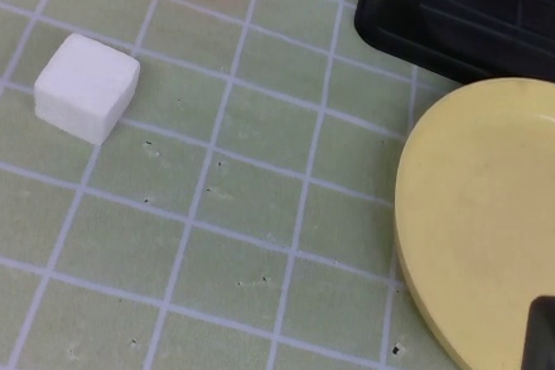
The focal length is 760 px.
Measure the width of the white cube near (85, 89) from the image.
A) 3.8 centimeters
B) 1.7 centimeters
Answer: A
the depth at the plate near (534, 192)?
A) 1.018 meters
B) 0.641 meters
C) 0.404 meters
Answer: C
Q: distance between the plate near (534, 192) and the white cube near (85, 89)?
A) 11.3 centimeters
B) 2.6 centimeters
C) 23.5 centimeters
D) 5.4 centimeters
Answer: C
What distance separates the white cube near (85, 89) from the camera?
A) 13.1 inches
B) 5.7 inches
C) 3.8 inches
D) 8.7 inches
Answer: A
